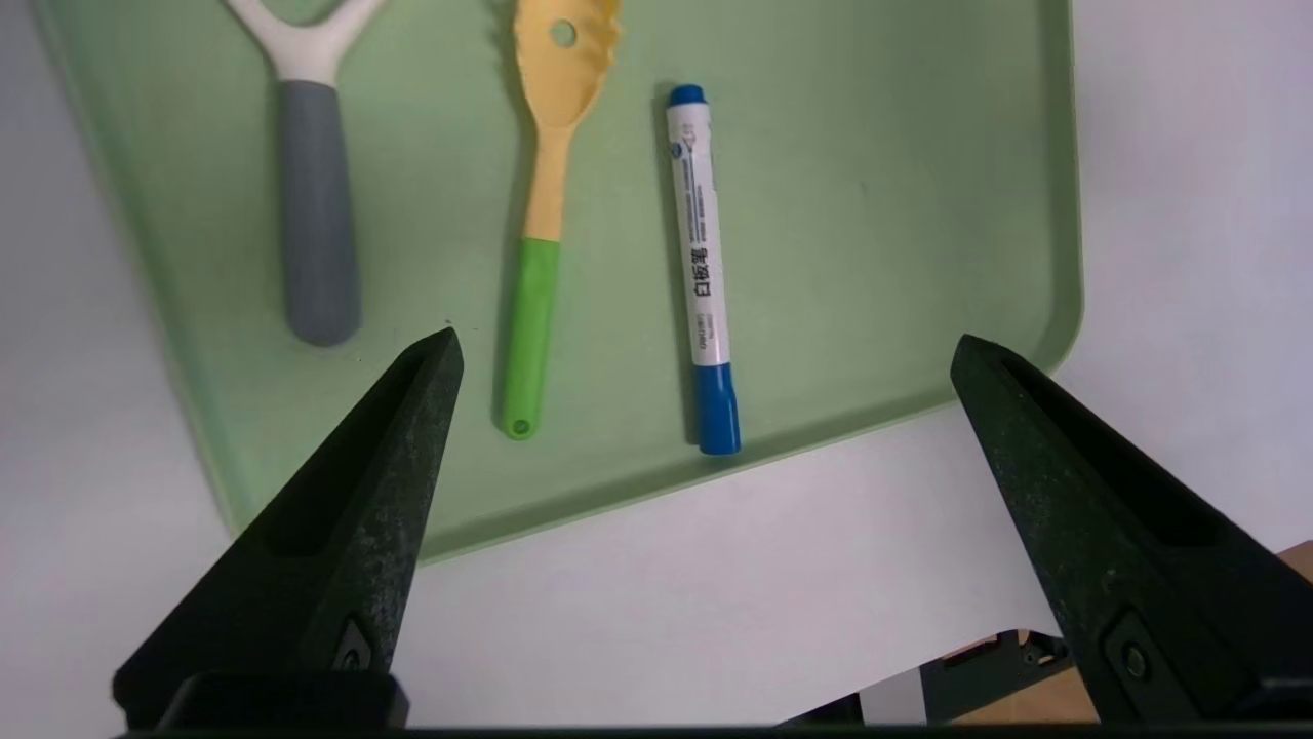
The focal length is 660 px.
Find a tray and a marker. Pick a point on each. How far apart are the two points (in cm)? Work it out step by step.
Tray: pixel (890, 101), depth ~ 28.7 cm
Marker: pixel (690, 111), depth ~ 24.6 cm
Difference in the image plane ~ 9.2 cm
Depth difference = 28.7 - 24.6 = 4.1 cm
Distance = sqrt(difference in the image plane**2 + depth difference**2) = sqrt(9.2**2 + 4.1**2) = 10.1 cm
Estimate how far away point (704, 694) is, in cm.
30.9
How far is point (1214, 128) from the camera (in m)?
0.342
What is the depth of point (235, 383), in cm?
23.1
